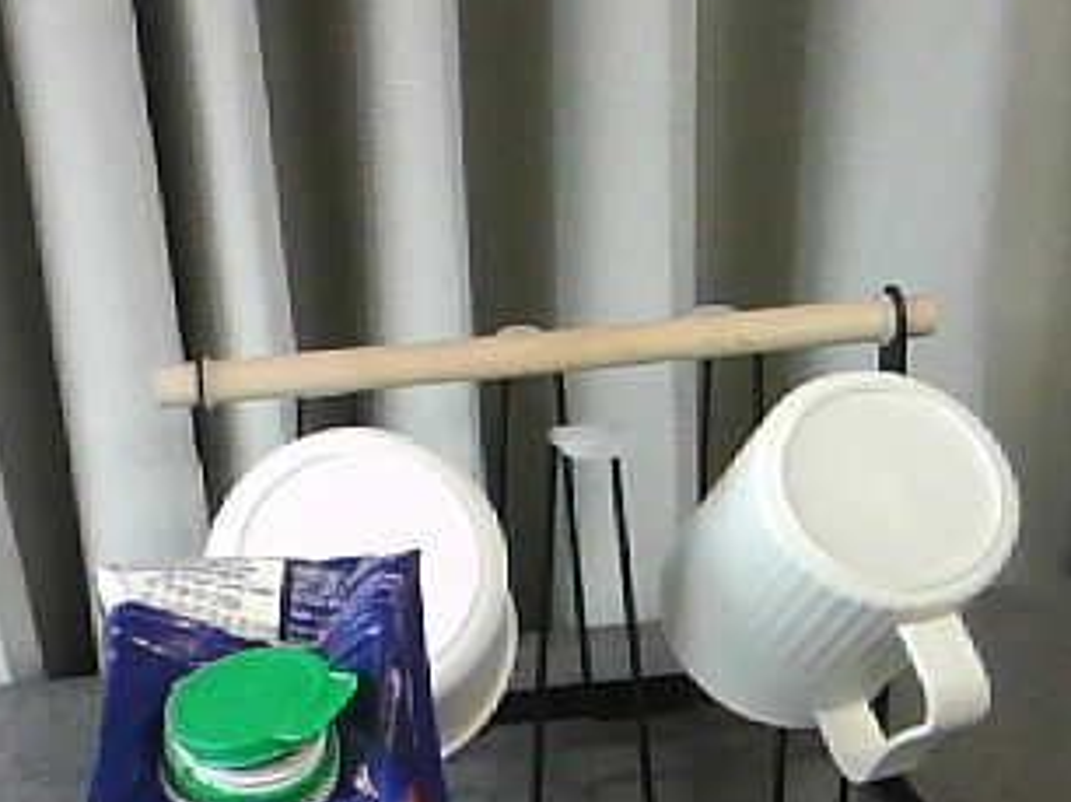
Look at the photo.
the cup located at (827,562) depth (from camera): 464 millimetres
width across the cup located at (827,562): 78 millimetres
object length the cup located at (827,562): 114 millimetres
